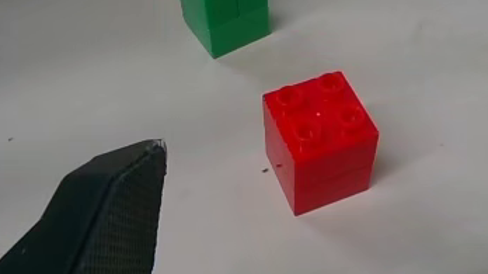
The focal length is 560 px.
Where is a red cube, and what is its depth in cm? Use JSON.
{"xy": [320, 128], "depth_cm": 18.6}
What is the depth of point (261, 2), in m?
0.25
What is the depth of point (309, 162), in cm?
18.4
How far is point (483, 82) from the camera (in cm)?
24.3
